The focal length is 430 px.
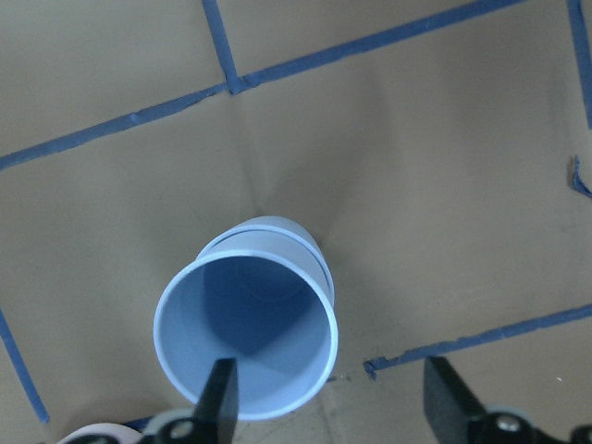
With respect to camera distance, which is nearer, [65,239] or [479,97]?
[479,97]

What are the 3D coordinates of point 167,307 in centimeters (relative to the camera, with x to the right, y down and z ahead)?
(-6.1, 4.0, 19.3)

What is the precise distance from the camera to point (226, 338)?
9.46 inches

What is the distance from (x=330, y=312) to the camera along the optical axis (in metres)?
0.181

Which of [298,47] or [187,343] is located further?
[298,47]

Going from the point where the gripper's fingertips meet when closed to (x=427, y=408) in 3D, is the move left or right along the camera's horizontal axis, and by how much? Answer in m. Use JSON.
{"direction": "right", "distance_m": 0.033}

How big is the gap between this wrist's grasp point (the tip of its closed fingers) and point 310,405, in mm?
213

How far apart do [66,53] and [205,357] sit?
0.805 feet

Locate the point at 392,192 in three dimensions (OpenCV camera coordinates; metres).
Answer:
(0.068, -0.019, 0.317)

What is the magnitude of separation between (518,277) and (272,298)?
18.7cm

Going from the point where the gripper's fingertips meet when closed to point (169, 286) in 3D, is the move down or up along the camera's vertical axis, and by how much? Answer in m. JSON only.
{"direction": "up", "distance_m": 0.031}

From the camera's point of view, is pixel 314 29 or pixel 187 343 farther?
pixel 314 29

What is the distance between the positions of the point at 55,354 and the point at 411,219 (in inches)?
12.14

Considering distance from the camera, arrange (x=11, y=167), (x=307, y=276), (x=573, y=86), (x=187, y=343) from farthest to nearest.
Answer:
(x=11, y=167), (x=573, y=86), (x=187, y=343), (x=307, y=276)

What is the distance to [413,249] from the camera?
0.324 meters

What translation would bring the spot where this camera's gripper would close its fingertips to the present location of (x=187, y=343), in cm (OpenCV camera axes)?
(-6.7, 0.1, 5.1)

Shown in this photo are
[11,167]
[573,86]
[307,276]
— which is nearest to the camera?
[307,276]

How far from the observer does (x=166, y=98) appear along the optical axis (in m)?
0.312

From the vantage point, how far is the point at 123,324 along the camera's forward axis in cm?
34.5

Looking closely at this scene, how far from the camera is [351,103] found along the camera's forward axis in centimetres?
30.7

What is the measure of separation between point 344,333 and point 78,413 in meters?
0.237

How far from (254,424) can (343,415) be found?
74 mm

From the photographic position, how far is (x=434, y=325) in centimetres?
33.4

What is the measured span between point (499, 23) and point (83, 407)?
44.1cm

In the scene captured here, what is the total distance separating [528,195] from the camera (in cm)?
31.4

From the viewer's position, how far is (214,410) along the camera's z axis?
0.382ft

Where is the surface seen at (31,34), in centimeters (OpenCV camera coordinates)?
(-19.6, -13.4, 30.8)
